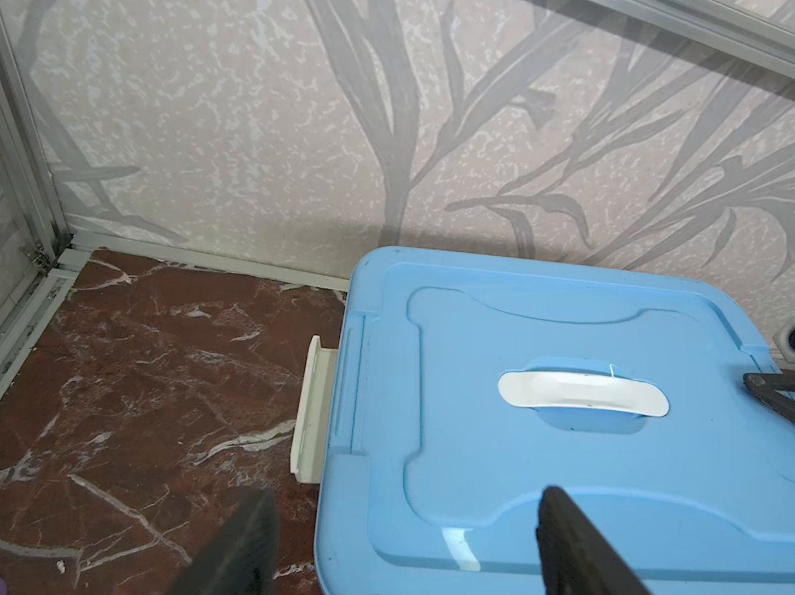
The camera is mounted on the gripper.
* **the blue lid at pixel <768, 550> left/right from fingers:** 8.2 in right
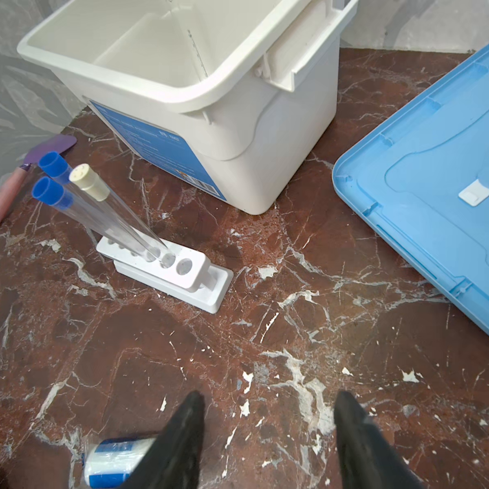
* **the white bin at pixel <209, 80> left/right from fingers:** 1.3 in left
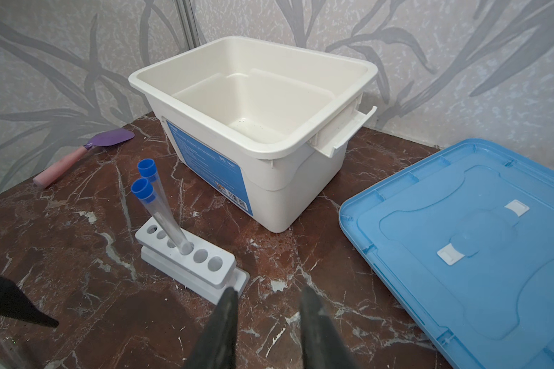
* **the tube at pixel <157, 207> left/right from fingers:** 3.9 in left
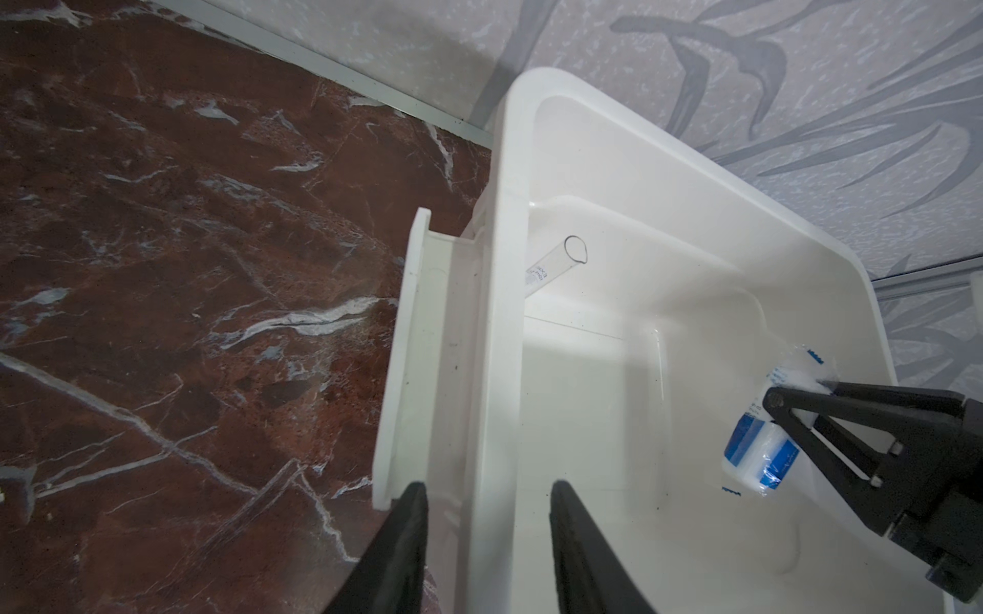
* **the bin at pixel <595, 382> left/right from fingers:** 4.2 in right
